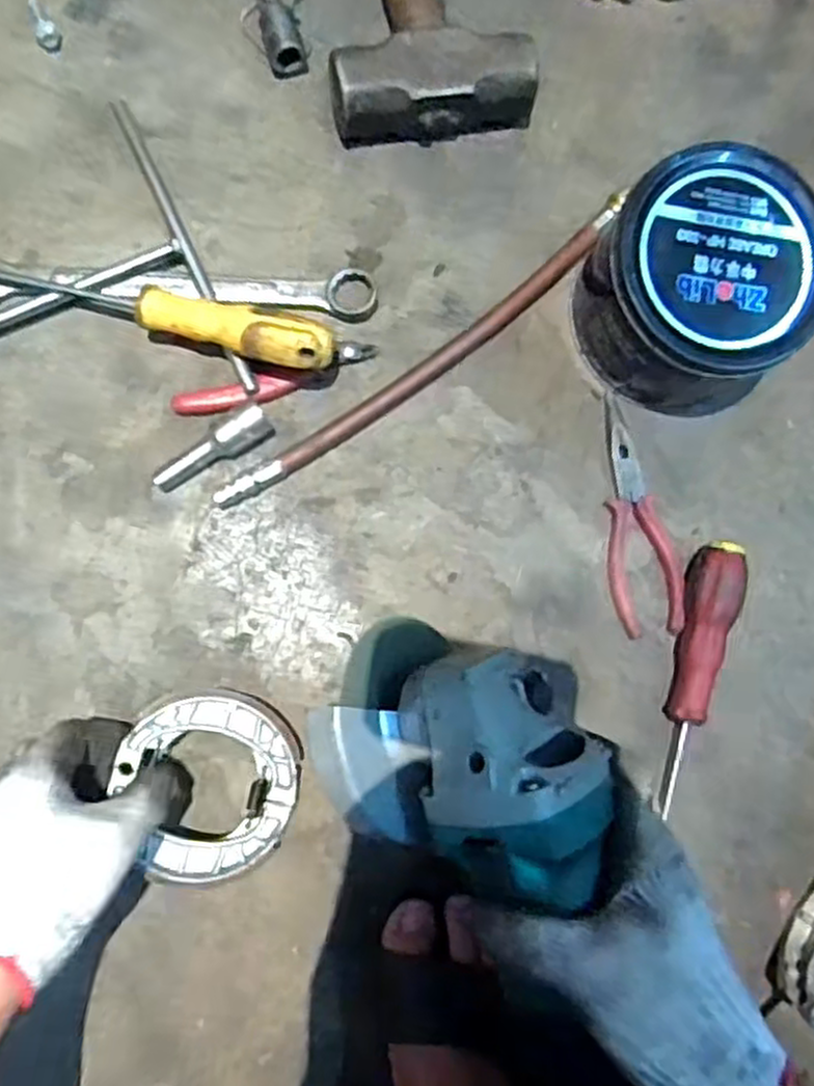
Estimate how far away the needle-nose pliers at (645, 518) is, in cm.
51.0
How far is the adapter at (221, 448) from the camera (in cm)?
47.5
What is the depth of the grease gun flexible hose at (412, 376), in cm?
49.6
